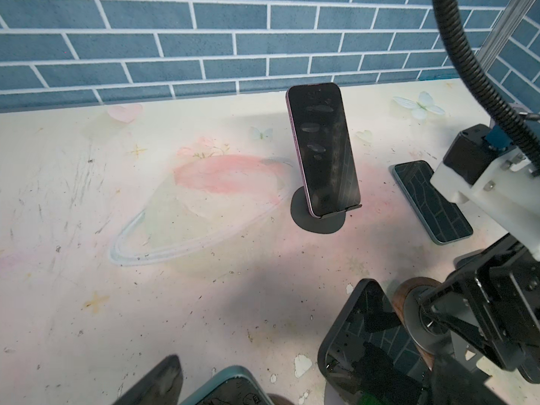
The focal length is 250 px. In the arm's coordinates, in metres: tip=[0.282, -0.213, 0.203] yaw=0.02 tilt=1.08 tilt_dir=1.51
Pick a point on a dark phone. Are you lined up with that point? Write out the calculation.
Dark phone: at (370, 362)
Where the gripper would land if it went straight down: (270, 392)
Error right in the picture ≈ 0.061 m
Error up in the picture ≈ 0.011 m
Picture right, in the arm's axes = (cos(yaw), sin(yaw)) = (cos(0.02), sin(0.02)) = (1.000, 0.020)
Picture up, in the arm's axes = (-sin(yaw), cos(yaw)) = (-0.020, 1.000)
Move = error right * picture right + error up * picture up = 0.061 * (1.000, 0.020) + 0.011 * (-0.020, 1.000) = (0.061, 0.012) m
Target = tip + move = (0.282, -0.213) + (0.061, 0.012) = (0.343, -0.201) m
Length of the move = sqrt(0.061^2 + 0.012^2) = 0.062 m
Lined up (within 0.02 m)? 0.062 >= 0.02, so no
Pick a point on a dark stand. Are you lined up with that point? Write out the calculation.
Dark stand: at (325, 226)
Where the gripper would land if it went straight down: (270, 392)
Error right in the picture ≈ 0.065 m
Error up in the picture ≈ 0.187 m
Picture right, in the arm's axes = (cos(yaw), sin(yaw)) = (cos(0.02), sin(0.02)) = (1.000, 0.020)
Picture up, in the arm's axes = (-sin(yaw), cos(yaw)) = (-0.020, 1.000)
Move = error right * picture right + error up * picture up = 0.065 * (1.000, 0.020) + 0.187 * (-0.020, 1.000) = (0.061, 0.188) m
Target = tip + move = (0.282, -0.213) + (0.061, 0.188) = (0.343, -0.025) m
Length of the move = sqrt(0.061^2 + 0.188^2) = 0.198 m
Lined up (within 0.02 m)? 0.198 >= 0.02, so no
